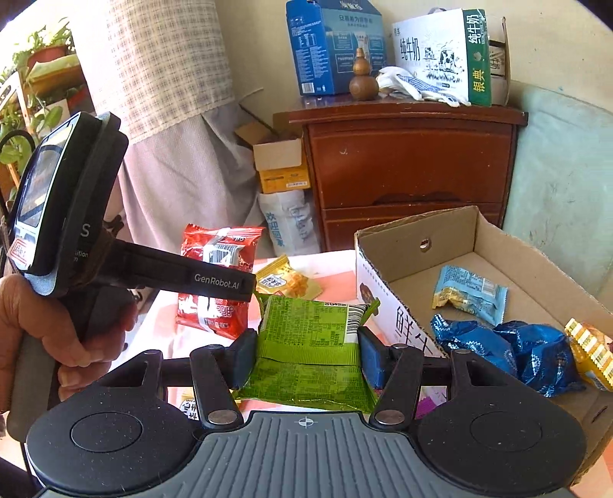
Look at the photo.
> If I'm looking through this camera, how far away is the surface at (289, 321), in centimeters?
12.8 cm
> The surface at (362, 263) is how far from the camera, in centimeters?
28.5 cm
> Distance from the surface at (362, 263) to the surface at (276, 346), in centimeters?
18.1 cm
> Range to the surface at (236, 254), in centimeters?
22.0 cm
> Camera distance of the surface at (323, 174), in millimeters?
563 mm
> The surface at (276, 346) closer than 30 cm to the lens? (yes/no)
yes
